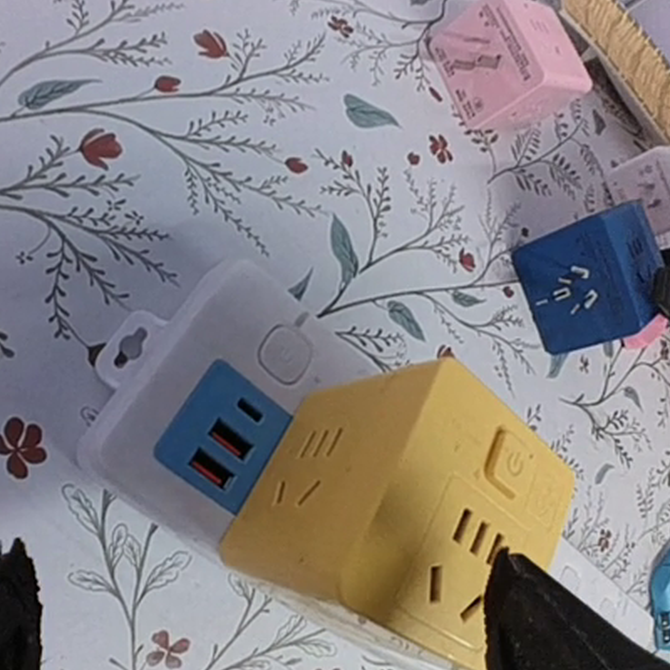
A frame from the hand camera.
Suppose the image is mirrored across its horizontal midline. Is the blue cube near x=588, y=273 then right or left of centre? right
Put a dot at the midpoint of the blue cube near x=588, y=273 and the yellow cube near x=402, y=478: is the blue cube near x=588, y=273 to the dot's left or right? right
